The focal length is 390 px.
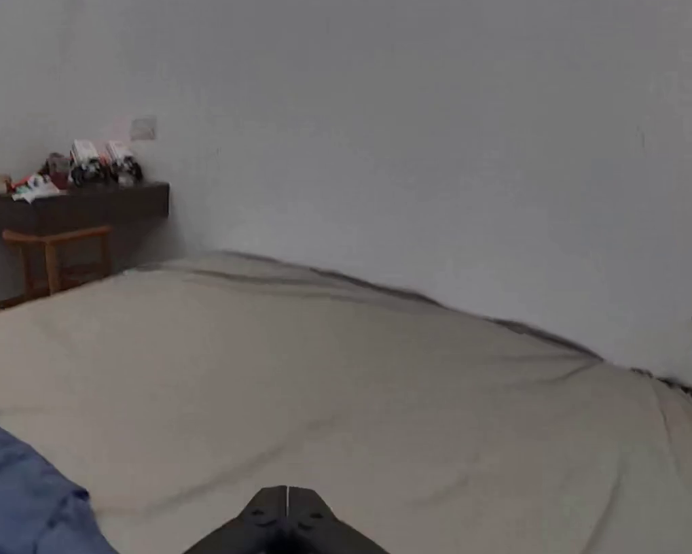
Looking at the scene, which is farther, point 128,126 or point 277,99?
point 128,126

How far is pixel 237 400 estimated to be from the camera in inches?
20.09

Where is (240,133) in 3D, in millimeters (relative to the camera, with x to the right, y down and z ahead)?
(-378, -547, 1361)

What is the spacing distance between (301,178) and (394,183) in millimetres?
329

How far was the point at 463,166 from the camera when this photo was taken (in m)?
1.042

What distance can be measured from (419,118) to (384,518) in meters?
1.025

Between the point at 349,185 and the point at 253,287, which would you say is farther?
the point at 349,185

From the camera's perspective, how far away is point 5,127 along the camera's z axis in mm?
1339

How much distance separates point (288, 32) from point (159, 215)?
810 millimetres

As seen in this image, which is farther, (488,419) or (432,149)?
(432,149)

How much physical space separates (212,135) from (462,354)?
122.4 cm

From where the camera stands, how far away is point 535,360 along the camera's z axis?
84.2 cm

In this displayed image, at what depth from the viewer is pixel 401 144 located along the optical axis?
3.645ft

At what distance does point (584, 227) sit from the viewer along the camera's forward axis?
919 millimetres

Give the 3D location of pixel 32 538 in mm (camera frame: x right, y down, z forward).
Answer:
(-276, 228, 208)

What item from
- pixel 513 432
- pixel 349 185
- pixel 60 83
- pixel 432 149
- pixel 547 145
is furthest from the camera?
pixel 60 83

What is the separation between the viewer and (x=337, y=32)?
1.113 m

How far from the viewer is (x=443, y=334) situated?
892mm

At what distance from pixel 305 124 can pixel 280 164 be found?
0.559 ft

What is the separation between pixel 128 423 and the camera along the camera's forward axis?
0.413 meters

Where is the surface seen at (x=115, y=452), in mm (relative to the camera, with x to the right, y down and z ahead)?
(-264, 199, 359)

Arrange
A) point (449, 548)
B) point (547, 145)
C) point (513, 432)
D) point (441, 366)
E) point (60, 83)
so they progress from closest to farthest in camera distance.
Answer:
point (449, 548) → point (513, 432) → point (441, 366) → point (547, 145) → point (60, 83)

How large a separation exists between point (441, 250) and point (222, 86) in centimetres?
101.9
